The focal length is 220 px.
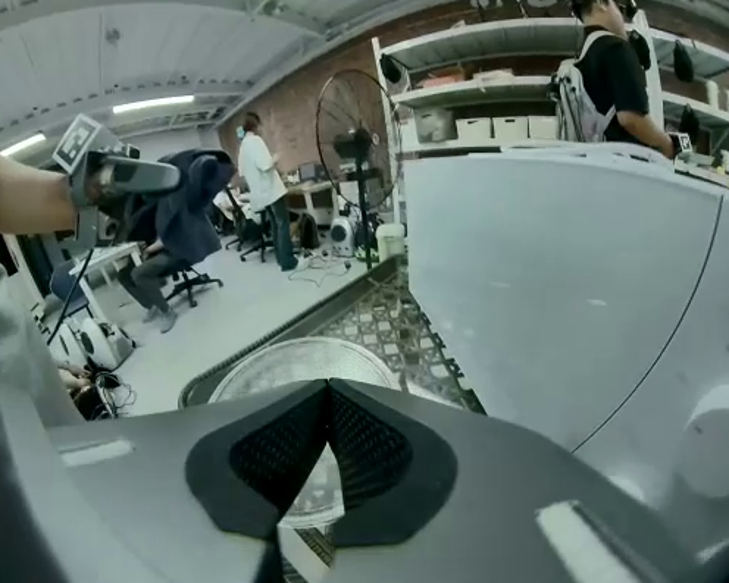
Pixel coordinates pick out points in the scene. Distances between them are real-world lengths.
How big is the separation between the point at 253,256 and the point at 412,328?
2756mm

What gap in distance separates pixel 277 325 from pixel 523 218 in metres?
1.548

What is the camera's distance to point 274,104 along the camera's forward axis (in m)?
2.657

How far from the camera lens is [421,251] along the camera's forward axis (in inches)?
13.25

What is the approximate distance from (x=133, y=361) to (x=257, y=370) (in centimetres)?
176.1

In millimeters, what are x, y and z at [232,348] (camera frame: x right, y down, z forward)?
(-849, 394, 1288)

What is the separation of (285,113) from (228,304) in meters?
3.011

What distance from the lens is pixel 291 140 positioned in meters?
2.829

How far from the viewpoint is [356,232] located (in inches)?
87.21

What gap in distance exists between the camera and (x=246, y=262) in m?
2.495

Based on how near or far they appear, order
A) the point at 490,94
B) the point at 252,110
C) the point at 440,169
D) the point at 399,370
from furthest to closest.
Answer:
the point at 252,110, the point at 490,94, the point at 399,370, the point at 440,169

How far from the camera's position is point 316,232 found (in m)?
2.642

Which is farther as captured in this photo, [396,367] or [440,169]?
[396,367]

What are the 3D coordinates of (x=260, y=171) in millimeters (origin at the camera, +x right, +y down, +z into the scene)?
(-859, -1019, 1580)

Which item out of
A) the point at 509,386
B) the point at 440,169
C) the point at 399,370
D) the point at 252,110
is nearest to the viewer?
the point at 509,386

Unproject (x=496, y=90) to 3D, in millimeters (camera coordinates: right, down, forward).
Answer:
(1006, -1395, 1132)

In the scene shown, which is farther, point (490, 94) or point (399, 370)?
point (490, 94)

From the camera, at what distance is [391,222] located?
2143mm

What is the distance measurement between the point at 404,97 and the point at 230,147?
14.130 feet

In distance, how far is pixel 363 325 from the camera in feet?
1.348

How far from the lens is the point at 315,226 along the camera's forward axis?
8.512ft

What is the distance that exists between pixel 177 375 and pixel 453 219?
1.626 m

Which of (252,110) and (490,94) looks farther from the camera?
(252,110)
